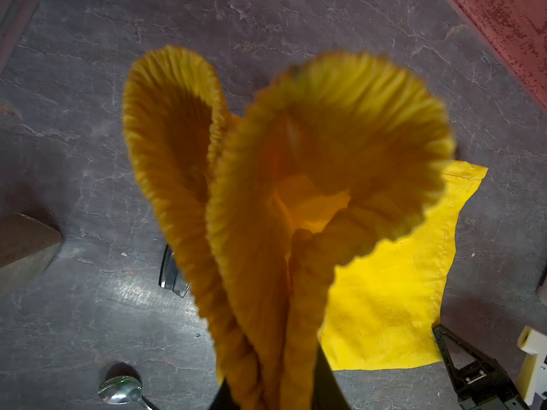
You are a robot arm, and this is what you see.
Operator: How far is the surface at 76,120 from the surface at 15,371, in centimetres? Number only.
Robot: 25.3
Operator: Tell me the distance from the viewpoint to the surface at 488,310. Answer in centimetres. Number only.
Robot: 42.7
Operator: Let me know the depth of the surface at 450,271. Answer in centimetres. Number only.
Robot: 39.1
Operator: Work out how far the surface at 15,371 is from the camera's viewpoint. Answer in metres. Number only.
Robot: 0.248
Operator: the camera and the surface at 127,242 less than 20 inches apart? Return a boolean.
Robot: True
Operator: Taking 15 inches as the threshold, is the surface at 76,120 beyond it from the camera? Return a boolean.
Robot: False
